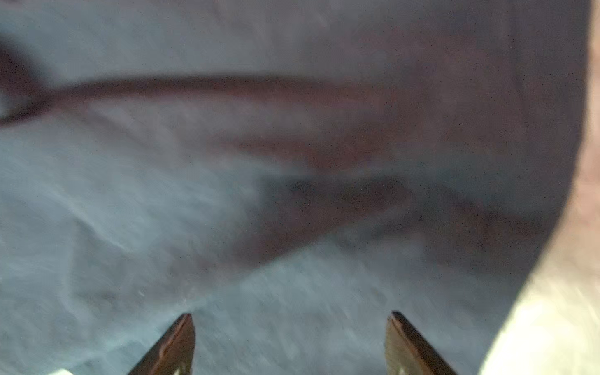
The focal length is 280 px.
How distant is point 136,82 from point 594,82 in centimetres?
19.4

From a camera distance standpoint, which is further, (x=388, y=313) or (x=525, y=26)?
(x=388, y=313)

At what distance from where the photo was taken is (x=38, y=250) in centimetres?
17.2

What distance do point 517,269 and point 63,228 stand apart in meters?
0.232

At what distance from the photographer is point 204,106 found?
134 millimetres

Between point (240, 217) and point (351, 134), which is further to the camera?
point (240, 217)

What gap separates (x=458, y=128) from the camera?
114 mm

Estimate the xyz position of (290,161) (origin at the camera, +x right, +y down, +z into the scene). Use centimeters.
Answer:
(-0.5, -1.2, 13.2)

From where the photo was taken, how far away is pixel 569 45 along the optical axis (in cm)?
10.0

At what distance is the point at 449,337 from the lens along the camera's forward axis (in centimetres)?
13.2

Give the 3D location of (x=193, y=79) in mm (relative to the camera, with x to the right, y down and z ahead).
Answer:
(-53, -50, 132)

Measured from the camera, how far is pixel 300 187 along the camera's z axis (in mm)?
134

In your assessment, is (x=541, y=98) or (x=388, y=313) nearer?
(x=541, y=98)

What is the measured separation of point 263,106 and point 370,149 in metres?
0.052

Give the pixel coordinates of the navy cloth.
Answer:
[153,230]

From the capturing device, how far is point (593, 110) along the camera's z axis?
0.103 metres

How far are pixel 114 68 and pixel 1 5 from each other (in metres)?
0.089

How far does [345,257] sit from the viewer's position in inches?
5.35
